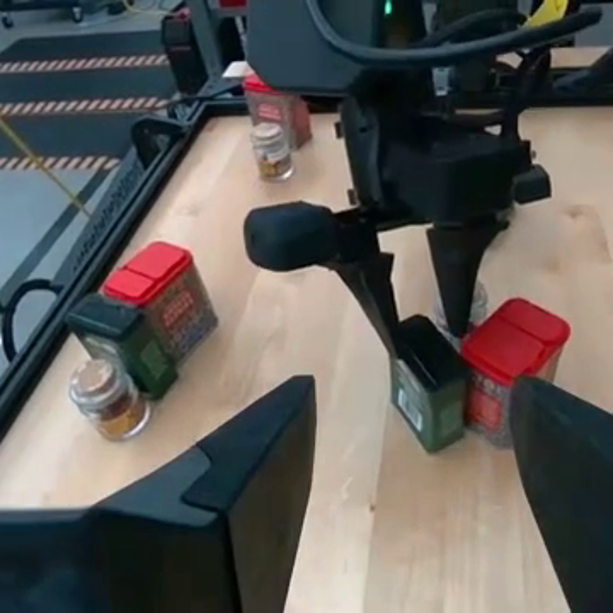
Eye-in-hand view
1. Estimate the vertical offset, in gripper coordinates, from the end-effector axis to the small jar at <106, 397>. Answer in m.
Down 0.136m.
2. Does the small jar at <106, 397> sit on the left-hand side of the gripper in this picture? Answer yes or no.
yes
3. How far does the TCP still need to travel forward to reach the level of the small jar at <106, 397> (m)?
About 0.251m.
